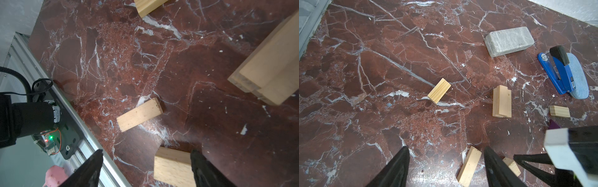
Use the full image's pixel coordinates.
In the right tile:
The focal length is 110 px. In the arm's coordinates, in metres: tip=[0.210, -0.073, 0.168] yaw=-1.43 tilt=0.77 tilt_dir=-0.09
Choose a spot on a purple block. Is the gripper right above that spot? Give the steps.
Purple block: pixel (553, 125)
Spot straight below the gripper: (431, 136)
Offset right in the image ≈ 0.361 m
Offset up in the image ≈ 0.020 m
Image right, in the arm's axes = (cos(yaw), sin(yaw)) = (cos(-1.43), sin(-1.43)) = (0.140, -0.990)
Image up, in the arm's axes = (-sin(yaw), cos(yaw)) = (0.990, 0.140)
Move = offset right × image right + offset up × image up = 0.361 × (0.140, -0.990) + 0.020 × (0.990, 0.140) = (0.070, -0.355) m
Target = tip + move = (0.210, -0.073) + (0.070, -0.355) = (0.280, -0.428) m
Distance to move = √(0.070² + (-0.355)²) = 0.362 m
Lined up (within 0.02 m)? 0.362 ≥ 0.02, so no
